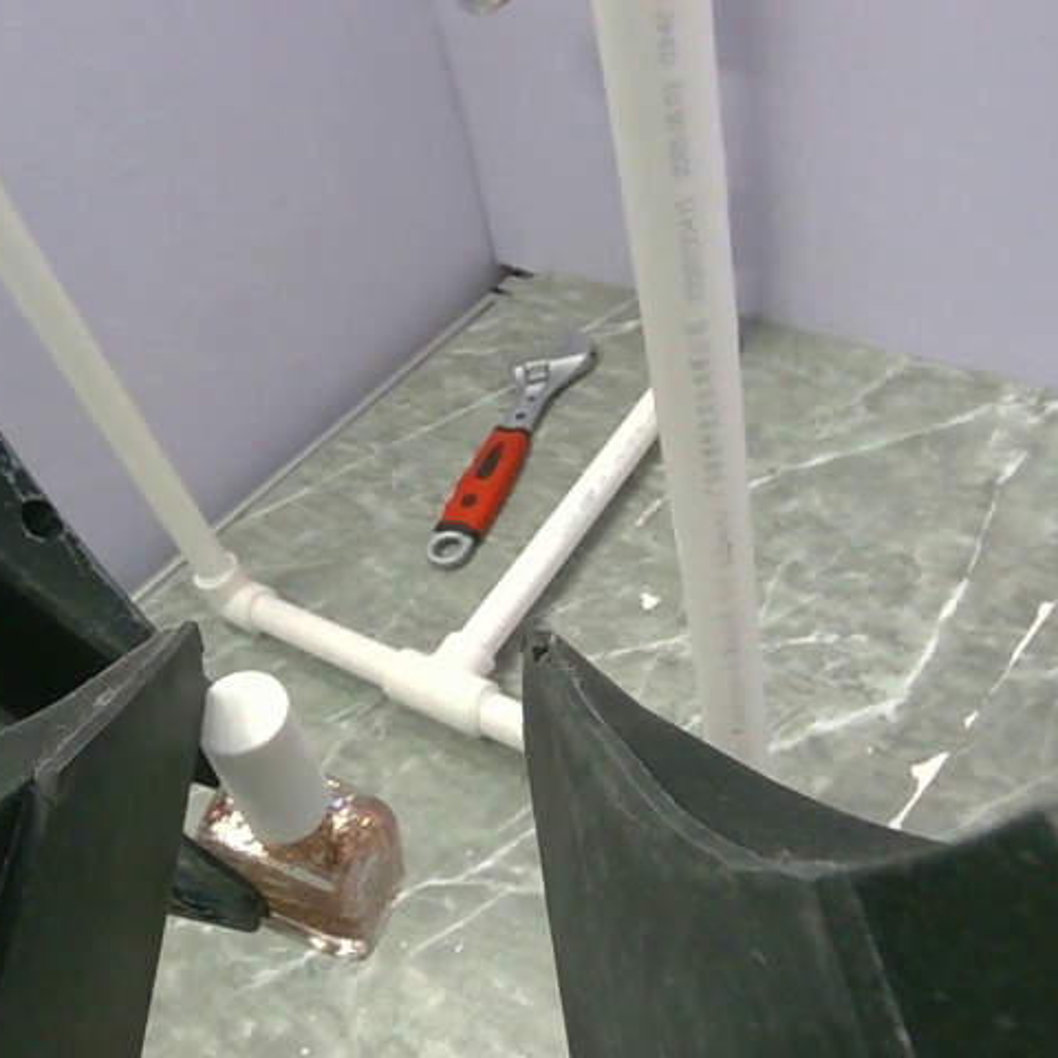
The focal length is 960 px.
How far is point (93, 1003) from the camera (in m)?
0.096
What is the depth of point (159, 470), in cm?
59.9
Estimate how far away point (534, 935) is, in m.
0.469
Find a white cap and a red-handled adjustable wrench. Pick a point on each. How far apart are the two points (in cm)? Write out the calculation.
White cap: at (254, 743), depth: about 14.7 cm
Red-handled adjustable wrench: at (547, 375), depth: about 75.9 cm
Offset in the image plane: about 21.0 cm
Depth offset = 75.9 - 14.7 = 61.2 cm
Straight-line distance = sqrt(offset in the image plane^2 + depth offset^2) = sqrt(21.0^2 + 61.2^2) = 64.7 cm
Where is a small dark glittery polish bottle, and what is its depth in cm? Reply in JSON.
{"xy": [307, 836], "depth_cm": 16.6}
